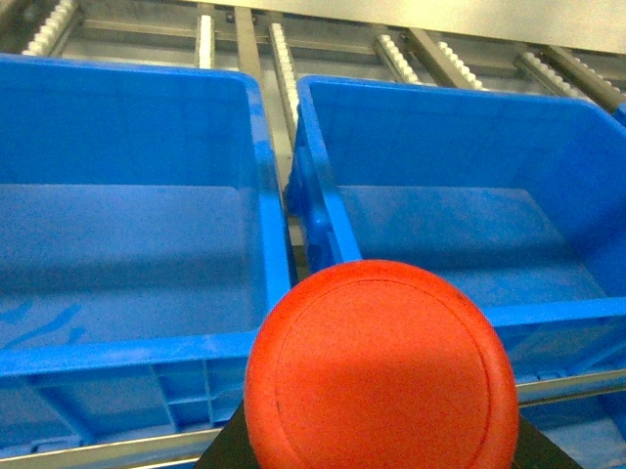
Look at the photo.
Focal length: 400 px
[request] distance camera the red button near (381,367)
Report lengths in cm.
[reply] 6.6 centimetres.
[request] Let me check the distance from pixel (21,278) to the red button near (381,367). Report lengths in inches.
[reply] 18.0 inches.
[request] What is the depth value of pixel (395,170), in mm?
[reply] 566 millimetres.
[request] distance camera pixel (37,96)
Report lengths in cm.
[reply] 38.9 centimetres.
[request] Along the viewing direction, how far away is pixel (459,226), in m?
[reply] 0.569 metres.
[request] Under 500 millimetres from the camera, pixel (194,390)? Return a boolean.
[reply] True
